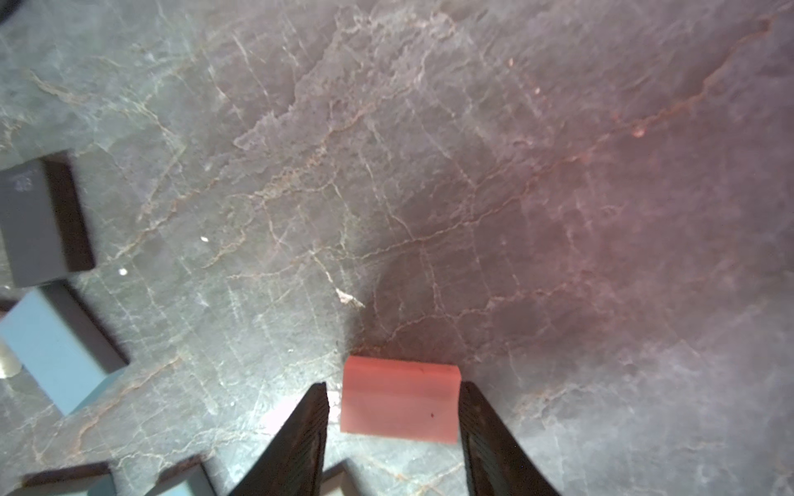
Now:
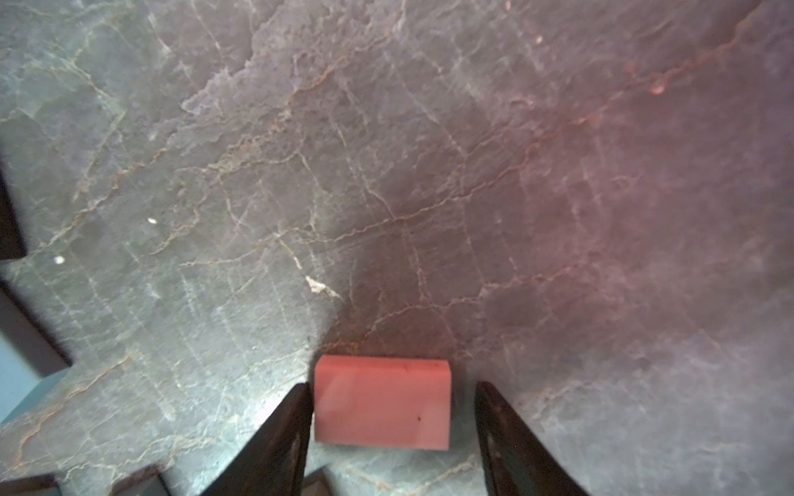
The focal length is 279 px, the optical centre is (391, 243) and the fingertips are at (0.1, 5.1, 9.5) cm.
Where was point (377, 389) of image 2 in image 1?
[398, 387]
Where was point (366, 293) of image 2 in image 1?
[388, 304]
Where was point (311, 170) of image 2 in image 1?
[342, 197]
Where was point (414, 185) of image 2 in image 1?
[431, 211]
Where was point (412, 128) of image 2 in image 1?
[429, 163]
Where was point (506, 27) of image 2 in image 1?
[509, 80]
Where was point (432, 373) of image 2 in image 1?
[444, 374]
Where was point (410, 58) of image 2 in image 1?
[428, 105]
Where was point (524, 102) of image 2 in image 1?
[525, 142]
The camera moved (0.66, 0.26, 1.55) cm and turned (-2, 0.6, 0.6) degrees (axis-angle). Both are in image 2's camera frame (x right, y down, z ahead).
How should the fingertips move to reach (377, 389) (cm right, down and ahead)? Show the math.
Same point in image 1: (398, 387)
Lens distortion: small
Without the rotation = (398, 387) rotated by (2, -0.6, -0.6) degrees = (396, 375)
Shift in x = 396 − 377 = 19 px
Pixels from centre = 396 − 391 = 5 px
Depth = (focal length × move right − pixels from centre × move ahead) ÷ shift = (279 × 0.66 − 5 × 1.55) ÷ 19 = (184.14 − 7.75) ÷ 19 = 176.39 ÷ 19 = 9.3 cm
Right of the camera ≈ -0.5 cm
Down from the camera ≈ 4.5 cm
Offset = (right, down, depth) − fingertips = (-0.5, 4.5, 9.3) − (0.1, 5.1, 9.5) = (-0.6, -0.6, -0.2) cm
Between the fingers? yes
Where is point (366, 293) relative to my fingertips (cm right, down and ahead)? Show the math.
Same point in image 1: (388, 304)
Lens distortion: small
Without the rotation = (388, 304) rotated by (2, -0.6, -0.6) degrees = (386, 294)
Shift in x = 386 − 366 = 20 px
Pixels from centre = 386 − 391 = -5 px
Depth = (focal length × move right − pixels from centre × move ahead) ÷ shift = (279 × 0.66 − (-5) × 1.55) ÷ 20 = (184.14 − (-7.75)) ÷ 20 = 191.89 ÷ 20 = 9.6 cm
Right of the camera = (x − centre x) × depth ÷ focal length = (366 − 391) × 9.6 ÷ 279 = -0.9 cm
Down from the camera = (y − centre y) × depth ÷ focal length = (293 − 243) × 9.6 ÷ 279 = 1.7 cm
Offset = (right, down, depth) − fingertips = (-0.9, 1.7, 9.6) − (0.1, 5.1, 9.5) = (-1.0, -3.4, 0.1) cm
Between the fingers? no
